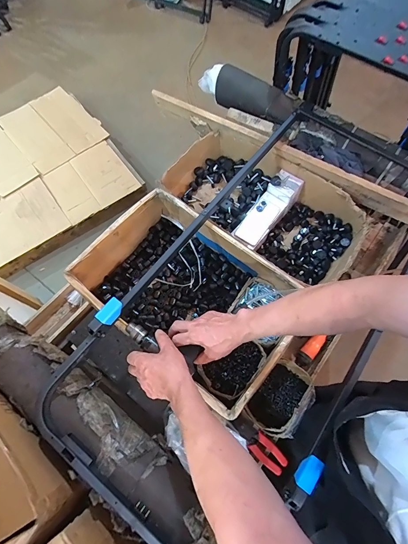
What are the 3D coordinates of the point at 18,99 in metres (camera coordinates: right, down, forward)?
(-1.307, -1.218, 2.128)

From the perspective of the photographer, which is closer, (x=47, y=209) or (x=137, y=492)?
(x=137, y=492)

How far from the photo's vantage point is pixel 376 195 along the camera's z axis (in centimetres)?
83.0

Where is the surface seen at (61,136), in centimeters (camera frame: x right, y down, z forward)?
(-90.4, -86.6, 190.9)

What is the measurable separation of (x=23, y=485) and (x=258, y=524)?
372 mm

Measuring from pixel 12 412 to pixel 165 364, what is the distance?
338 mm

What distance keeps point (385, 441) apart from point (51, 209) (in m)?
1.798

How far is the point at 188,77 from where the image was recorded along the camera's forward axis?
7.722 feet

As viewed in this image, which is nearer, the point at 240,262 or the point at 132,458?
the point at 132,458

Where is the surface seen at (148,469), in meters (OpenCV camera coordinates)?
(-0.104, 0.374, 0.569)

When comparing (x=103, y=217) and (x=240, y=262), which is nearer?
(x=240, y=262)

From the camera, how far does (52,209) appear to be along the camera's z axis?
168.4 centimetres

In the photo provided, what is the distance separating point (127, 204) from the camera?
178.5cm

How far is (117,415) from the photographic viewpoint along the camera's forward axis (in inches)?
24.56

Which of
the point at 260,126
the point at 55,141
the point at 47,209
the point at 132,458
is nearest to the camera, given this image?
the point at 132,458

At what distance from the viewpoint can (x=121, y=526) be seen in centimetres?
53.0

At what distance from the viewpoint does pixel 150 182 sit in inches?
71.17

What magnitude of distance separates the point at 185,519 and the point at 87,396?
0.947 ft

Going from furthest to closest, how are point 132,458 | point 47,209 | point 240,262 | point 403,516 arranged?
point 47,209, point 240,262, point 132,458, point 403,516

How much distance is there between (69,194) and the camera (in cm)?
173.1

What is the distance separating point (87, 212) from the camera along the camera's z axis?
5.541 ft

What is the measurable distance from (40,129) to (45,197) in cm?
56.7

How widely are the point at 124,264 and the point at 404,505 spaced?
77.6cm
